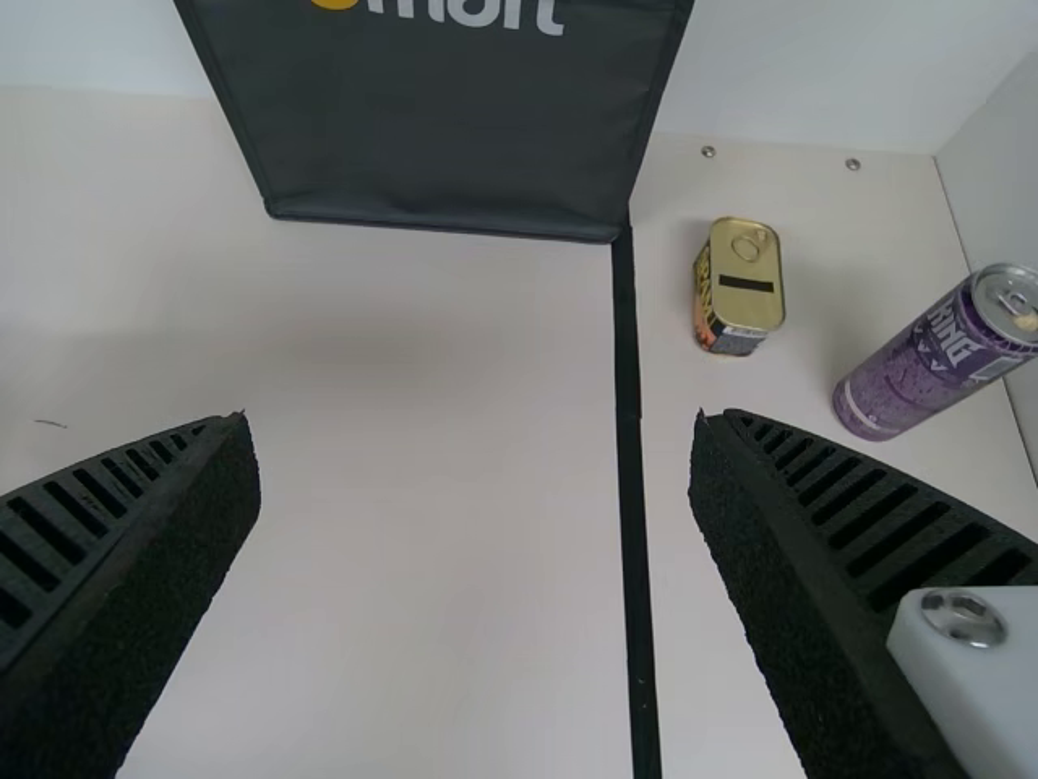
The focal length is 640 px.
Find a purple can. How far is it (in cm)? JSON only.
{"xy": [931, 362], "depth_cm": 39.3}
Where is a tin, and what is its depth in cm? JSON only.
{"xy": [740, 284], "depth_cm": 48.0}
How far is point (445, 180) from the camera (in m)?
0.49
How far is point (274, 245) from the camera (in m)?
0.52
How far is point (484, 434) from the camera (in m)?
0.46
